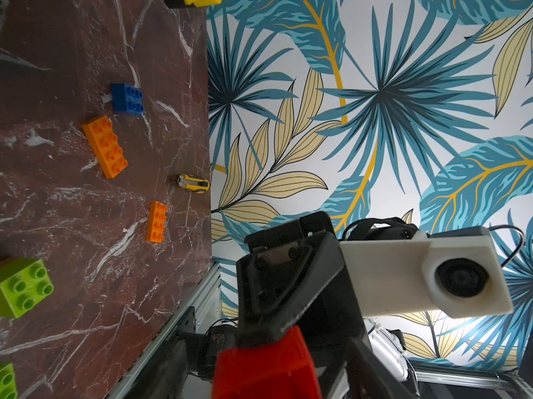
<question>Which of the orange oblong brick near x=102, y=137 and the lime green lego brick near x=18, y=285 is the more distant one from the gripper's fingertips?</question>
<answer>orange oblong brick</answer>
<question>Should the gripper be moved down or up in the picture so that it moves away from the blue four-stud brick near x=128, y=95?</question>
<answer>down</answer>
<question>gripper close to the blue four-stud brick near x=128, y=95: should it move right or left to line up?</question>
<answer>left</answer>
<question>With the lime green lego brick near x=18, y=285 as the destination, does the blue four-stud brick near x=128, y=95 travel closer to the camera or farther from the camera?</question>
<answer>closer</answer>
